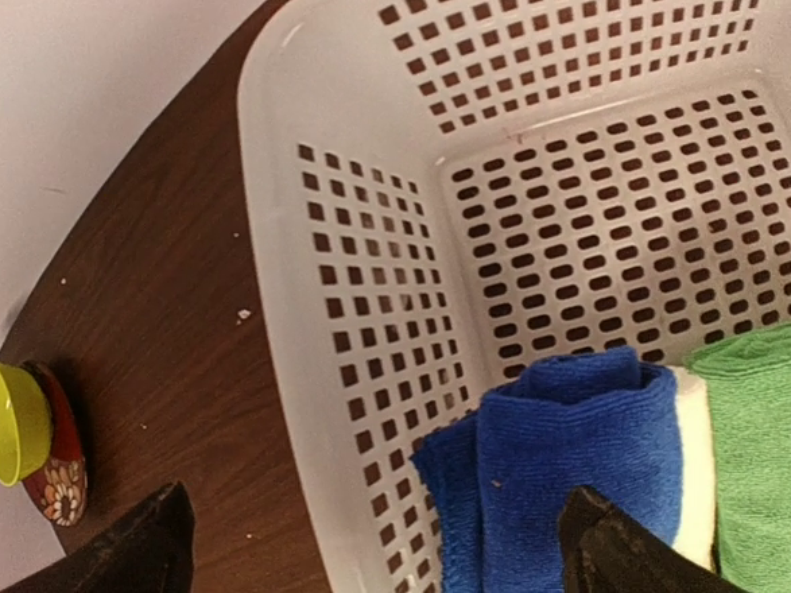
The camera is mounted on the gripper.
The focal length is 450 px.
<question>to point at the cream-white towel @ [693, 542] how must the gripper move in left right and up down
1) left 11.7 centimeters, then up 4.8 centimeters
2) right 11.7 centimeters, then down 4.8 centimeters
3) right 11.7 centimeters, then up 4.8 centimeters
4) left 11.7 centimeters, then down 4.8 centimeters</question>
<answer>2</answer>
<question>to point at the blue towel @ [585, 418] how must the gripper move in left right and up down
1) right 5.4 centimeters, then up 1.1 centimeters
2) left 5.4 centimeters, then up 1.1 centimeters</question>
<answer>1</answer>
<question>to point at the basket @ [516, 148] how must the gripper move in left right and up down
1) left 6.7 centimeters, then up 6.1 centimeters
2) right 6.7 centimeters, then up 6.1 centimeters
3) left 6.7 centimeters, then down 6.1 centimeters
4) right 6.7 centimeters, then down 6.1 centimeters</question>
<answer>2</answer>
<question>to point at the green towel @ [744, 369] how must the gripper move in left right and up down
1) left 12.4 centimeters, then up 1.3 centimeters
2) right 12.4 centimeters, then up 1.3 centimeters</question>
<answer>2</answer>
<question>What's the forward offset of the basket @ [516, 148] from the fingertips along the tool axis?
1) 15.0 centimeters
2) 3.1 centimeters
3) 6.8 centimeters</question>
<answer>1</answer>
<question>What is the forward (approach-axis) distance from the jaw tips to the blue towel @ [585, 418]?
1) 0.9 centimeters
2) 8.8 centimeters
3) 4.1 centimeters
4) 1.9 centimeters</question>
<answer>4</answer>
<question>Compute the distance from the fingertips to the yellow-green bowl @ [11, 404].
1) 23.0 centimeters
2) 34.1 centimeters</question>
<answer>2</answer>
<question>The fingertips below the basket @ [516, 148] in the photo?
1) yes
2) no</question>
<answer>1</answer>
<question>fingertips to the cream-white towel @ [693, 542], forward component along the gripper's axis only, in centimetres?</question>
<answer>0.7 centimeters</answer>
